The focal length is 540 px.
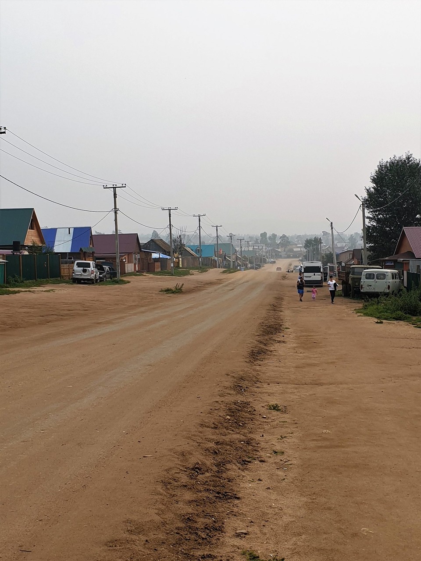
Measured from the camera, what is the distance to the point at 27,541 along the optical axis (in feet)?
13.9

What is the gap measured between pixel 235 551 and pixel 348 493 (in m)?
1.69

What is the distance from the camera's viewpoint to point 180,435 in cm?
704

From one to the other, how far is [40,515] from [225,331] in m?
12.9

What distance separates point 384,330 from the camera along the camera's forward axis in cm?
1853

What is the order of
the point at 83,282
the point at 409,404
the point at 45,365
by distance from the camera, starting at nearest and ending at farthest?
1. the point at 409,404
2. the point at 45,365
3. the point at 83,282

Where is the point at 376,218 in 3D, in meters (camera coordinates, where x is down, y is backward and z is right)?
(-6.51, -56.19, 17.29)

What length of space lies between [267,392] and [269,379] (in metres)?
1.00

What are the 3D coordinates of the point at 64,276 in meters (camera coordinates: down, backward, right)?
(-0.38, -48.62, -13.14)

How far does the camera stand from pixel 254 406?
29.9ft

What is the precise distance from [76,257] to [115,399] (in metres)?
55.0

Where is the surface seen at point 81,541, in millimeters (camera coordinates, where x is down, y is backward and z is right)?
(2076, -4297, -1025)

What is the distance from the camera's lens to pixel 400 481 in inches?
233

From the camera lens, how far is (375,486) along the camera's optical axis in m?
5.76

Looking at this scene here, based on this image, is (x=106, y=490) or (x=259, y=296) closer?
(x=106, y=490)

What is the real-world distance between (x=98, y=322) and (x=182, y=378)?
9359 millimetres

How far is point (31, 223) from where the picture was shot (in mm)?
51438

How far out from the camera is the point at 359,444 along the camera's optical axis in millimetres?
7145

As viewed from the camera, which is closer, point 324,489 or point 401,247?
point 324,489

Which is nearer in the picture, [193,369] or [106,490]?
[106,490]

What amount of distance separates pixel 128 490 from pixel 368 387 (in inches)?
250

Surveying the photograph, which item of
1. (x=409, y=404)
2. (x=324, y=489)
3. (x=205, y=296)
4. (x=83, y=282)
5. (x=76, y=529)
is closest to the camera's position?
(x=76, y=529)

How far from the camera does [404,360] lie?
12953mm
